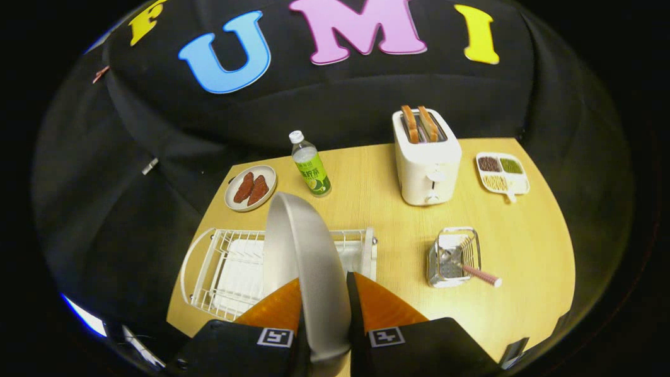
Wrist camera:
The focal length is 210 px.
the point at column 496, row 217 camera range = 377 millimetres
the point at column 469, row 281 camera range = 302 millimetres
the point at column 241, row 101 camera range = 617 millimetres
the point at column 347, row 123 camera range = 702 millimetres
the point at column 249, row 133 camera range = 731 millimetres
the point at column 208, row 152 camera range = 817 millimetres
